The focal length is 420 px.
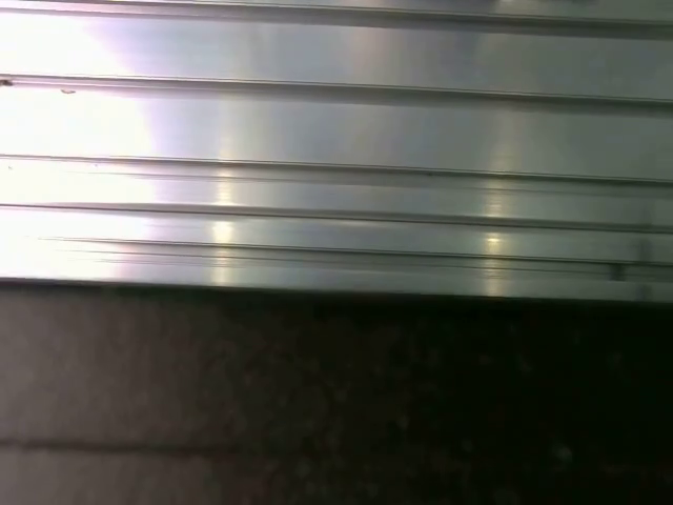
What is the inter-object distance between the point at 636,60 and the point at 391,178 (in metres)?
0.135

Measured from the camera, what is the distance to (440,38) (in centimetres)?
20.4

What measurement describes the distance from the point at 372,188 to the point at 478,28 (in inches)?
3.76

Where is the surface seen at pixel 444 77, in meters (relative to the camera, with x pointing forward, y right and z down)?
(0.204, 0.053, -0.089)

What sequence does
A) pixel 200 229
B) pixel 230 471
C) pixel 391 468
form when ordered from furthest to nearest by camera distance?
pixel 200 229 > pixel 230 471 > pixel 391 468

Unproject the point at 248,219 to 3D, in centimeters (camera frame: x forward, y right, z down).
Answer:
(20.4, -4.3, -1.9)

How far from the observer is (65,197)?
0.675 feet

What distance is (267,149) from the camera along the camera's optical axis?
206mm

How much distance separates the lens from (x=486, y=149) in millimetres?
205

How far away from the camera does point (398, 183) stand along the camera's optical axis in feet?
0.674

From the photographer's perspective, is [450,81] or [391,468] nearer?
[391,468]

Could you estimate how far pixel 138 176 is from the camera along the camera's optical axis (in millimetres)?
207

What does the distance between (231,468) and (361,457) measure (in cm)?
6.9

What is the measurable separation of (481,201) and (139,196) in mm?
169

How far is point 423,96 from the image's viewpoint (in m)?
0.204

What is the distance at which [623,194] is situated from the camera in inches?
7.96

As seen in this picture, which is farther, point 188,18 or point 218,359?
point 188,18

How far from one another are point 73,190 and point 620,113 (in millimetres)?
276

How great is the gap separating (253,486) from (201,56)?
0.199 meters

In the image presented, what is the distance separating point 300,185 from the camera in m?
0.206

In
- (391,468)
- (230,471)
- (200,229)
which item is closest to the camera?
(391,468)

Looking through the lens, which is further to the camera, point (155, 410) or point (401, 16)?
point (401, 16)

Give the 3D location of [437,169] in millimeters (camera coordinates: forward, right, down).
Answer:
(204, 50, -43)
